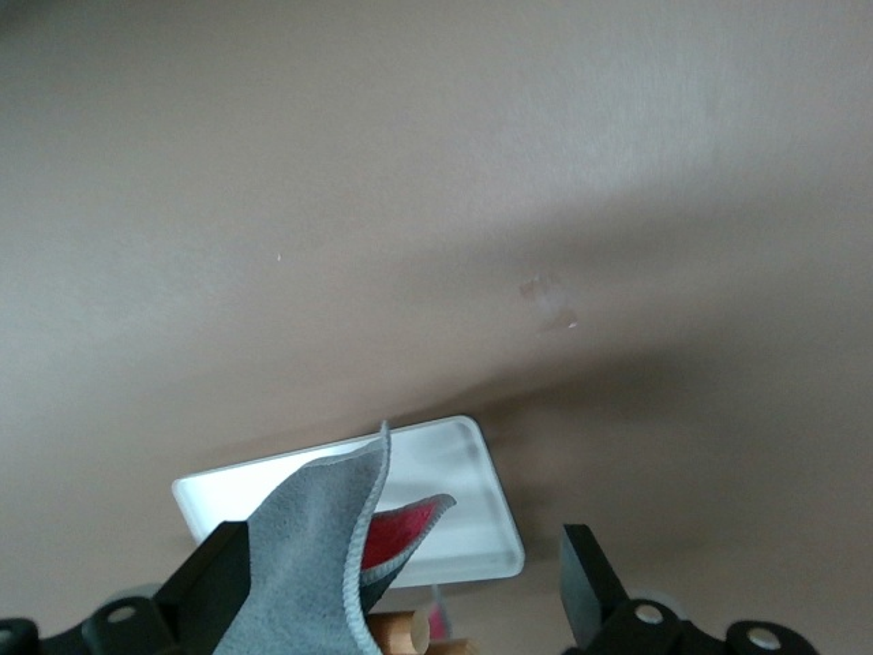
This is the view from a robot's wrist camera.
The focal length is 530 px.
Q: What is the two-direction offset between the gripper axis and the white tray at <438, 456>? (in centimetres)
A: right by 0.9 cm; down by 2.4 cm
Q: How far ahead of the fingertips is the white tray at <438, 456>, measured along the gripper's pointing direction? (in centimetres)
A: 14.8 cm
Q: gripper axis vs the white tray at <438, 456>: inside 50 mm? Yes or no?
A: yes
